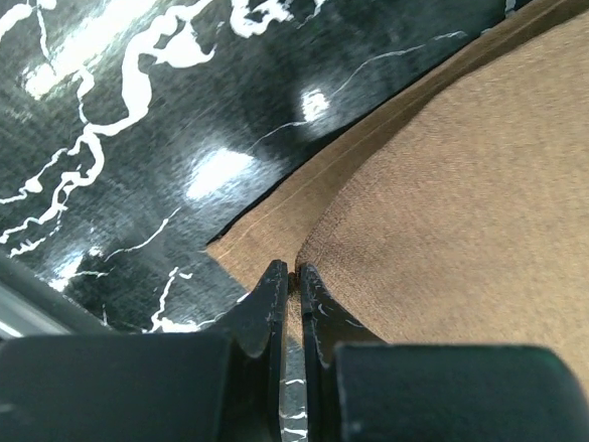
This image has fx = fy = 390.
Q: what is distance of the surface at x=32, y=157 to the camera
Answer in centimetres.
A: Its depth is about 18.1 cm.
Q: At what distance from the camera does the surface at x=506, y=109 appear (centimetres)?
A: The surface at x=506, y=109 sits about 15.3 cm away.
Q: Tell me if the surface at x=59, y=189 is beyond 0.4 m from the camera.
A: no
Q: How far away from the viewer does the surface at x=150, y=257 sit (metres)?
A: Roughly 0.214 m.
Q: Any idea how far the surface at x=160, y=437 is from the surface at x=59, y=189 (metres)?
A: The distance is about 0.193 m.
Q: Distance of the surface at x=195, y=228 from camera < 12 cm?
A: no
